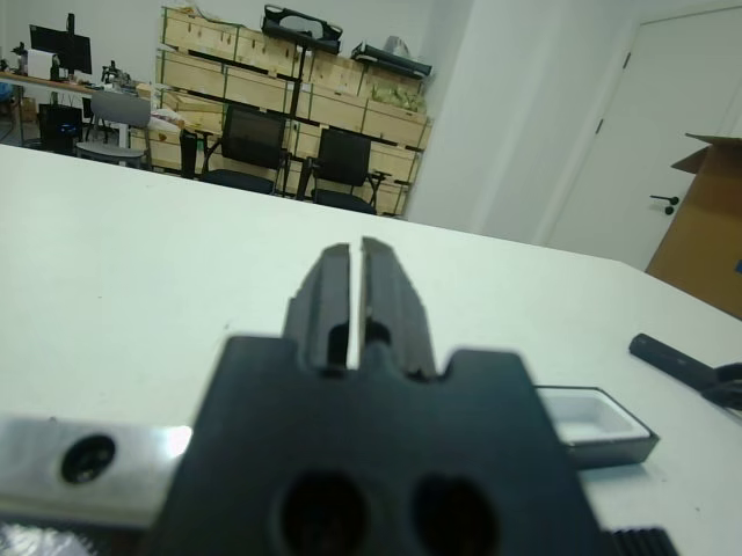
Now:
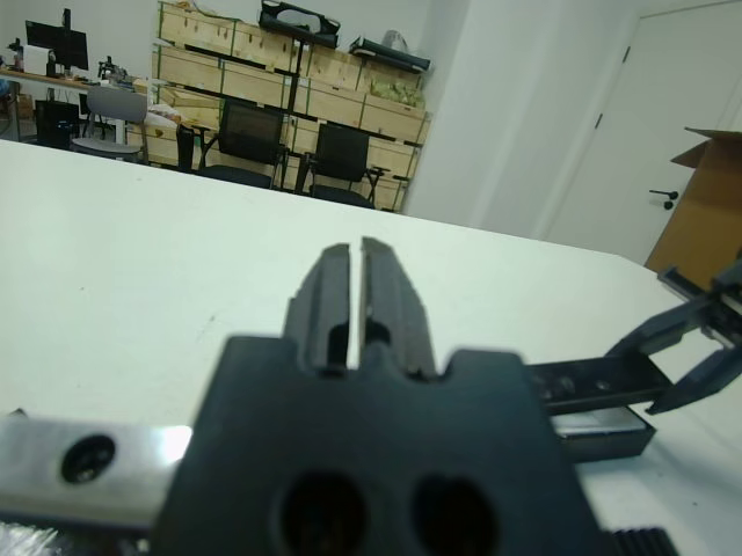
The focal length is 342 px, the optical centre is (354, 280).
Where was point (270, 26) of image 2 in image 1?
[273, 31]
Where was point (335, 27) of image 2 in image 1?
[337, 33]
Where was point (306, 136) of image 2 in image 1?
[308, 140]
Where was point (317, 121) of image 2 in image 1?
[319, 125]
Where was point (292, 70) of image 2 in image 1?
[295, 75]
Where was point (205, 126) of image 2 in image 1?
[208, 131]
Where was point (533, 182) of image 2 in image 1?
[534, 187]
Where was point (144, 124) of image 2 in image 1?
[147, 128]
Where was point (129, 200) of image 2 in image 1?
[138, 208]
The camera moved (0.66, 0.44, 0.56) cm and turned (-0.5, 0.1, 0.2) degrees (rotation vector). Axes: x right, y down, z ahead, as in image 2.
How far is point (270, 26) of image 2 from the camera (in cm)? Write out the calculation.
Same point in image 1: (273, 31)
Lens distortion: small
Corrected for the turn = (273, 31) rotated by (0.5, -0.1, -0.2) degrees = (271, 27)
Shift in x = 271 - 270 = 1 px, too small to triangulate
Depth ≈ 213.5 cm
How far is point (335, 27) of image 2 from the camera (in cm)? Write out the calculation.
Same point in image 1: (337, 33)
Lens distortion: small
Corrected for the turn = (337, 33) rotated by (0.5, -0.1, -0.2) degrees = (335, 28)
Shift in y = 28 - 27 = 1 px, too small to triangulate
Depth ≈ 217.1 cm
